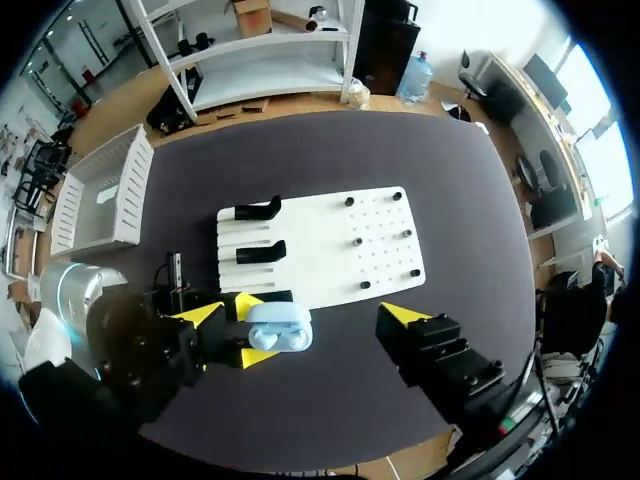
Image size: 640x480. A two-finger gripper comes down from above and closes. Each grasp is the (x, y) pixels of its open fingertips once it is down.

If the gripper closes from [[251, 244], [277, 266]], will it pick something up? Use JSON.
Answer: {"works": false, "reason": "blocked"}

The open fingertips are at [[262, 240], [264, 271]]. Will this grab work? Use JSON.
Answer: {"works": true}

